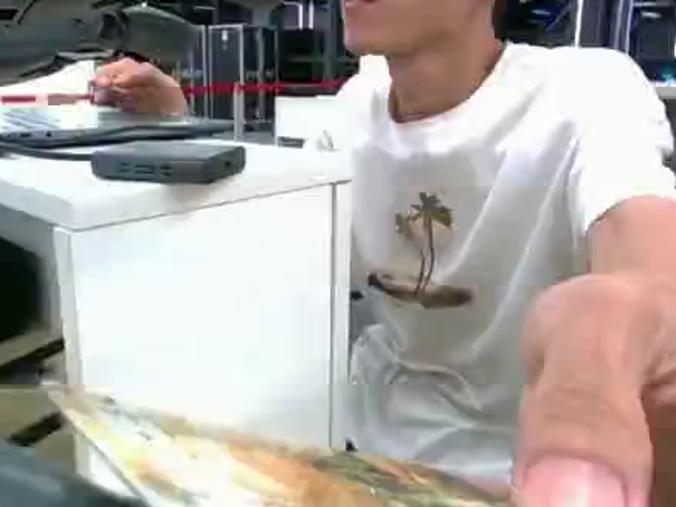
What is the distance between the camera and the white desk @ (x=202, y=269) in cm? Answer "null" if you can't see it.
=> 33.8 cm
